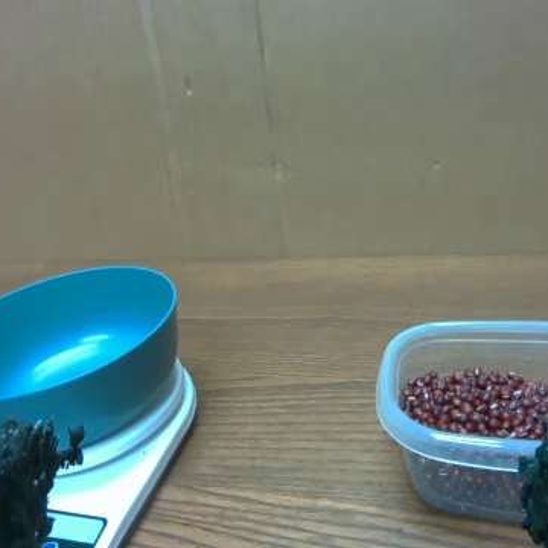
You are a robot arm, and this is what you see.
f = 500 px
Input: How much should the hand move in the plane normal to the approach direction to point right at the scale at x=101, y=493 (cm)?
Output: left 12.3, down 17.9
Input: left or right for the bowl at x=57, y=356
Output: left
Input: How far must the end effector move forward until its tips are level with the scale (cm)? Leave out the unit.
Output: 14.5
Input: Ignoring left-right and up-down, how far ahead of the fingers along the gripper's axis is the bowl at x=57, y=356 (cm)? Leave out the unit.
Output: 26.7
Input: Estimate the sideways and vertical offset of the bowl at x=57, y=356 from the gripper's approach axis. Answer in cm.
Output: left 20.2, down 16.2
